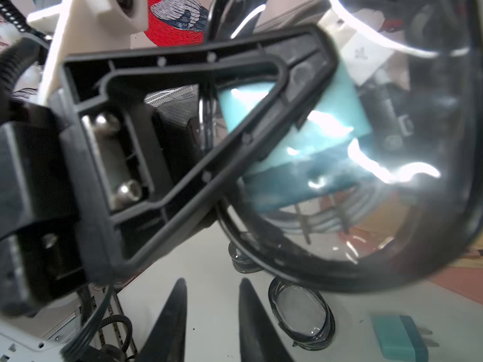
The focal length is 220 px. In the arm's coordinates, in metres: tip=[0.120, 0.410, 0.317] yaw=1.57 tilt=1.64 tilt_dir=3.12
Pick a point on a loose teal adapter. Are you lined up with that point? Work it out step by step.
Loose teal adapter: at (399, 338)
Spot straight below the gripper: (213, 289)
Gap right in the image ≈ 0.156 m
Gap up in the image ≈ 0.109 m (measured in the arm's xy plane; from this camera angle, the point appears below the landing spot)
Image right, in the arm's axes = (cos(yaw), sin(yaw)) = (cos(1.57), sin(1.57)) = (0.001, 1.000)
Image up, in the arm's axes = (-sin(yaw), cos(yaw)) = (-1.000, 0.001)
Move = gap right × image right + gap up × image up = 0.156 × (0.001, 1.000) + 0.109 × (-1.000, 0.001) = (-0.109, 0.156) m
New position = tip + move = (0.120, 0.410) + (-0.109, 0.156) = (0.011, 0.566) m
Distance to move = √((-0.109)² + 0.156²) = 0.190 m
Lined up (within 0.02 m)? 0.190 ≥ 0.02, so no
